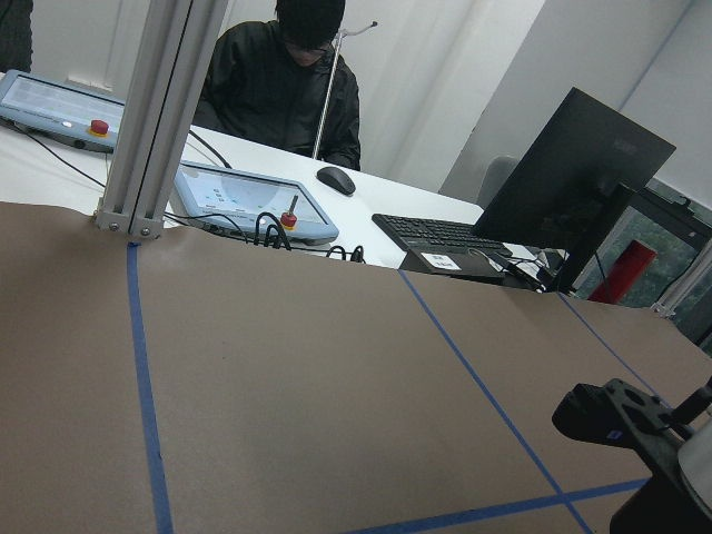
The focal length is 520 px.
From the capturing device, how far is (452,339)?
701 mm

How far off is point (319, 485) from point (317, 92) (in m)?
1.448

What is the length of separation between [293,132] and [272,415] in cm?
134.0

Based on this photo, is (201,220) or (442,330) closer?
(442,330)

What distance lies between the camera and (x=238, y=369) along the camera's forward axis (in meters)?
0.480

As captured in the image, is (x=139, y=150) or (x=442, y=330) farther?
(x=442, y=330)

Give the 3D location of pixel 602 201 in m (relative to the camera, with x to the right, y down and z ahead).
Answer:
(0.534, -0.146, 1.118)

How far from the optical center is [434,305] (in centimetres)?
76.3

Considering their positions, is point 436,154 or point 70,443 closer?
point 70,443

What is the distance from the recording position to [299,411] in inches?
18.54

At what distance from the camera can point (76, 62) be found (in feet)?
7.032

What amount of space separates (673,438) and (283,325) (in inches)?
14.77

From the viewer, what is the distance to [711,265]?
1.142 meters

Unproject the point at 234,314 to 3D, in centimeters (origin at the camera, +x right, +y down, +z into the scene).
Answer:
(-12.9, 4.8, 54.5)

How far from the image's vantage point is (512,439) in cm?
57.2

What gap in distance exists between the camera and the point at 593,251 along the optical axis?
3.694 feet

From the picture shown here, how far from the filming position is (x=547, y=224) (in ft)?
3.631

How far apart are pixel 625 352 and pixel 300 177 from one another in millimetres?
808

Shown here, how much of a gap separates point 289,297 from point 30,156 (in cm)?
54.1

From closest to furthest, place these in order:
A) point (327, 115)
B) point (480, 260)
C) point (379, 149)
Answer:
point (480, 260)
point (327, 115)
point (379, 149)

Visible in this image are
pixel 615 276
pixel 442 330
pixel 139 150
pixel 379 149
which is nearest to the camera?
pixel 139 150

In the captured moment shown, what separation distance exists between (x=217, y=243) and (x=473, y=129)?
6.222ft

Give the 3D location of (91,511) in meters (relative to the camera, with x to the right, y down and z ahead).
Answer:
(-0.166, 0.152, 0.323)
